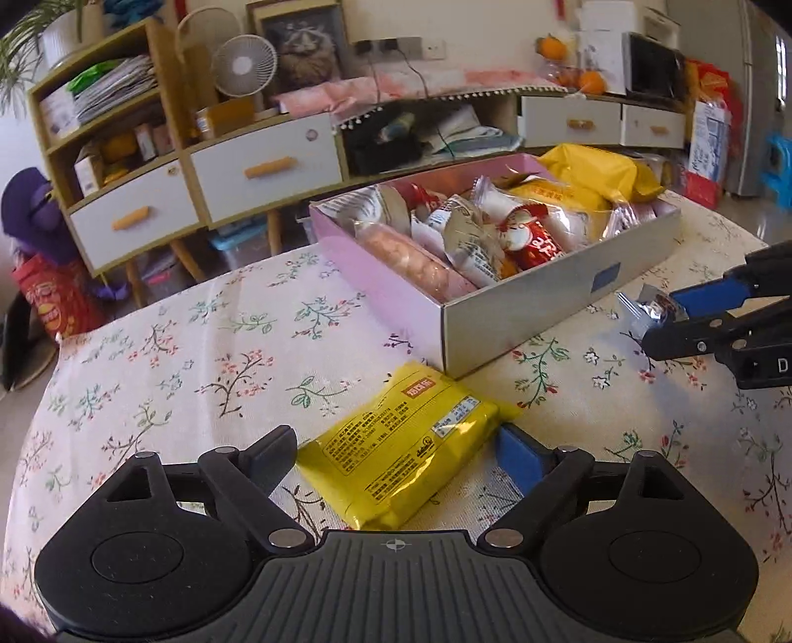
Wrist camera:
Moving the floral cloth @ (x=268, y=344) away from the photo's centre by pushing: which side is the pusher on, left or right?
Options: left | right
right
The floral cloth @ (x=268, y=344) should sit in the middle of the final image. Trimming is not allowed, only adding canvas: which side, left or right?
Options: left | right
left
